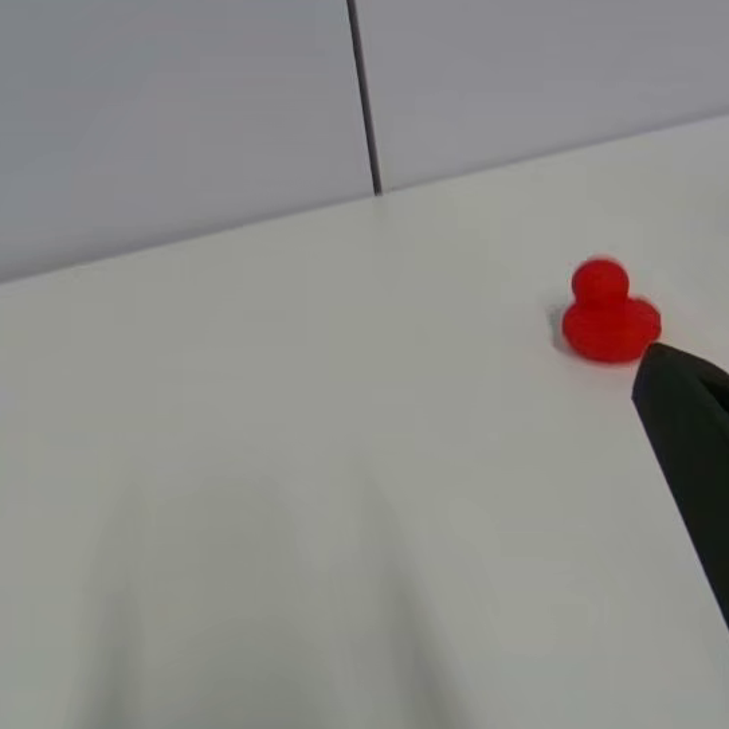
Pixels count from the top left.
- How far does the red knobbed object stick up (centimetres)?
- 4.3 cm
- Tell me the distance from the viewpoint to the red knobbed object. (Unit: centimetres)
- 41.5 cm
